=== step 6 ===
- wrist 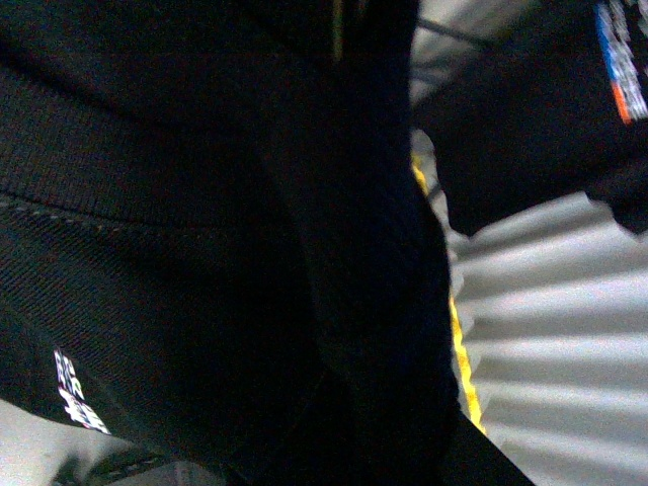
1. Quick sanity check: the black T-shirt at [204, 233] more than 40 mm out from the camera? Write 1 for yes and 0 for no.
1
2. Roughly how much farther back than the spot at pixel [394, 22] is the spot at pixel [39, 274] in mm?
22 mm
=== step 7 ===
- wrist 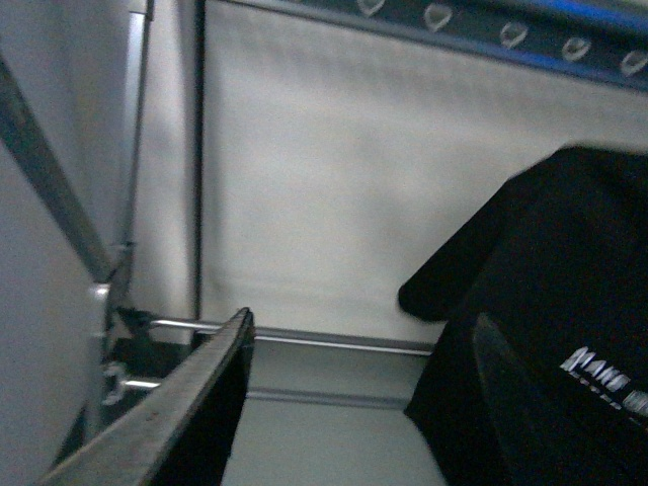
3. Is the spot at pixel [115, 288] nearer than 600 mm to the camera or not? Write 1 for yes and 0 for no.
0
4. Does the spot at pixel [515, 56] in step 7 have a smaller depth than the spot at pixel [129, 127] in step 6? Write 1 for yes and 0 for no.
0
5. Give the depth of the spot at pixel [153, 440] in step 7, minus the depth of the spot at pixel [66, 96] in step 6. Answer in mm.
-21 mm
